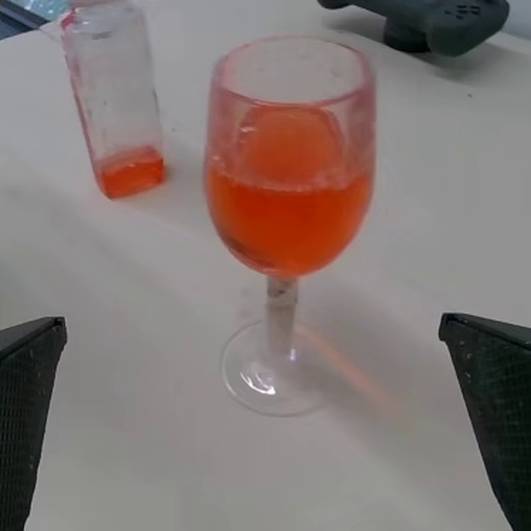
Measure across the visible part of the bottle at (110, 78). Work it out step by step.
Physical size ≈ 5.8 cm
Opposite edges: (73, 87), (151, 70)
Size in pixels = √((151 - 73)² + (87 - 70)²) = 80 px
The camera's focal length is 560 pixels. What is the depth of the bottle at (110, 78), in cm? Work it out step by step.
Distance from the camera = focal length × physical size / size in pixels = 560 × 5.8 / 80 = 40.6 cm
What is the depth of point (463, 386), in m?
0.099
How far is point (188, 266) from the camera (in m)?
0.381
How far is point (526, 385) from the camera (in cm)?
7.9
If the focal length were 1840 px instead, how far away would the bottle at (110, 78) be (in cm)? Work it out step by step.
Distance from the camera = focal length × physical size / size in pixels = 1840 × 5.8 / 80 = 133.4 cm
